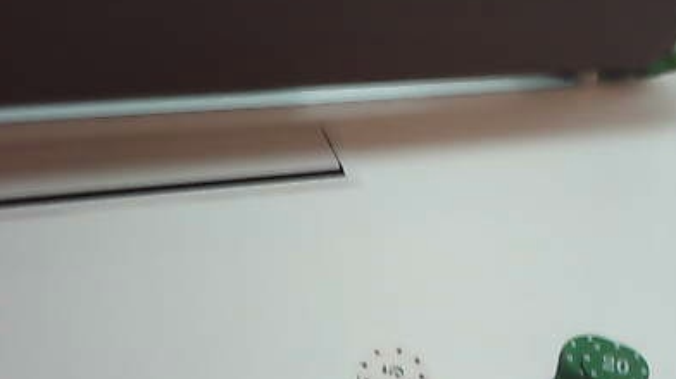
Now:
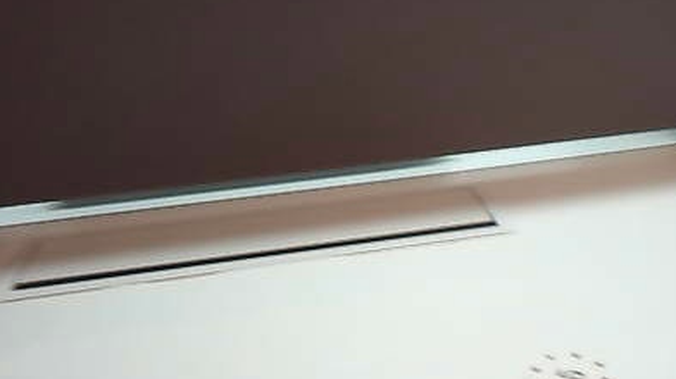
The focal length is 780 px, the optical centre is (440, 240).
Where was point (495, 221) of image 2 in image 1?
[342, 169]
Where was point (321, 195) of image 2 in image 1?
[171, 121]
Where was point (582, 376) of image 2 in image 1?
[401, 372]
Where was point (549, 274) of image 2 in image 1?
[387, 235]
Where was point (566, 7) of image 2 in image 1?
out of view
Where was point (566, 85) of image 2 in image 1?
[420, 31]
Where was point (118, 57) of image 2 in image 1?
out of view
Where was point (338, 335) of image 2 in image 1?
[187, 293]
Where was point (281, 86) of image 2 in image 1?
[130, 12]
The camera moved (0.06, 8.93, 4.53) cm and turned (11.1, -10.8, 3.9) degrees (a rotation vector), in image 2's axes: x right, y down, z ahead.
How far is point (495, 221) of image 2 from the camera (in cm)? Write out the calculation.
Same point in image 1: (342, 169)
Lens distortion: small
Without the rotation = (342, 169) rotated by (-11.1, 10.8, -3.9) degrees = (490, 323)
Disparity in y = 323 - 221 = 102 px
Pixels from centre = 323 - 240 = 83 px
Depth = (focal length * move down - pixels from centre * move ahead) / disparity = (780 * 8.93 - 83 * 4.53) / 102 = (6965.4 - 375.99) / 102 = 6589.41 / 102 = 64.6 cm
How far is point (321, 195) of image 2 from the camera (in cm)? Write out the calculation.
Same point in image 1: (171, 121)
Lens distortion: small
Without the rotation = (171, 121) rotated by (-11.1, 10.8, -3.9) degrees = (327, 288)
Disparity in y = 288 - 195 = 93 px
Pixels from centre = 288 - 240 = 48 px
Depth = (focal length * move down - pixels from centre * move ahead) / disparity = (780 * 8.93 - 48 * 4.53) / 93 = (6965.4 - 217.44) / 93 = 6747.96 / 93 = 72.6 cm
